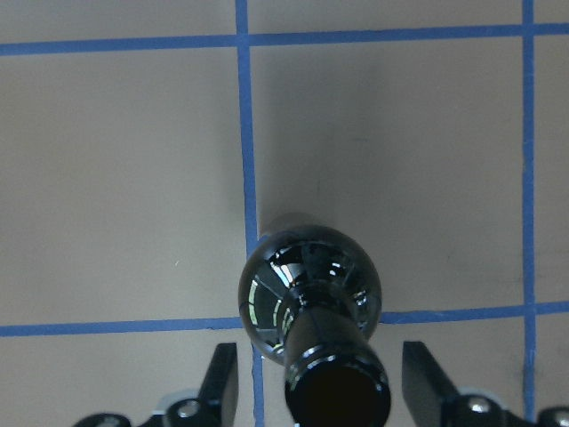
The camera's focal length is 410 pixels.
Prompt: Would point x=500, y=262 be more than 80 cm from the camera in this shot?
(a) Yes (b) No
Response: (b)

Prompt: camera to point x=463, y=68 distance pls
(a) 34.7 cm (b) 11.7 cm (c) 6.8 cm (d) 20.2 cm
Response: (a)

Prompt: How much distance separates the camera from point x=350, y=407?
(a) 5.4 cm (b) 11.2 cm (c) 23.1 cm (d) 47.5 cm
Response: (b)

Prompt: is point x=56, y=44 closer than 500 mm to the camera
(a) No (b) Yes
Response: (b)

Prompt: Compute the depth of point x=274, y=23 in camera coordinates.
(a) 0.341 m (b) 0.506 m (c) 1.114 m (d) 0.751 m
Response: (a)

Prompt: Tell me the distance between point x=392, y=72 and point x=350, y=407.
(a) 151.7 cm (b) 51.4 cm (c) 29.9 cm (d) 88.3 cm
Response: (c)

